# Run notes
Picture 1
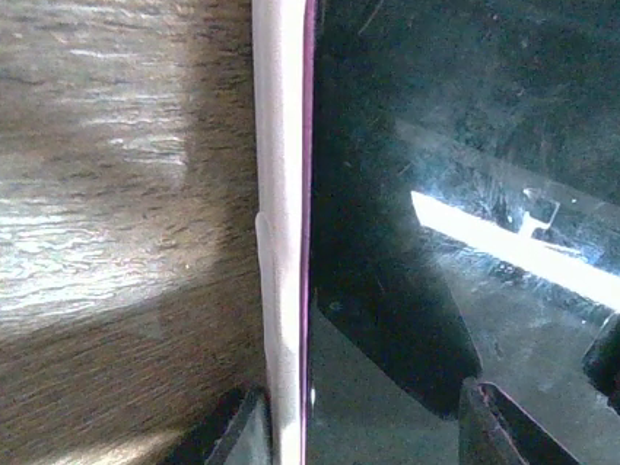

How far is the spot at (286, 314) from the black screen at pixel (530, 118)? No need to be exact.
2 inches.
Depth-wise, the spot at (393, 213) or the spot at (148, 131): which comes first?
The spot at (148, 131).
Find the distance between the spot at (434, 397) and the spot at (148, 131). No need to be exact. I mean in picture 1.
3 inches.
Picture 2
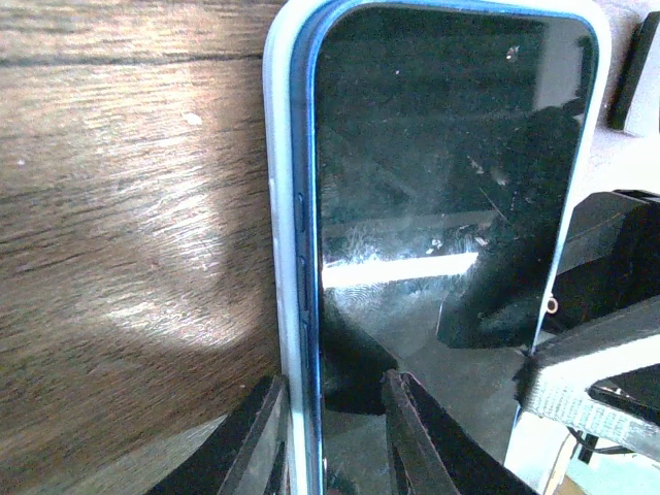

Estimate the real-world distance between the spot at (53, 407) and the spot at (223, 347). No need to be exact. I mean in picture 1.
1 inch.
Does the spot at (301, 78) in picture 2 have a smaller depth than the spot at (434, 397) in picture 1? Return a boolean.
True
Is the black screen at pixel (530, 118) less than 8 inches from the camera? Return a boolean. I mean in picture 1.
True
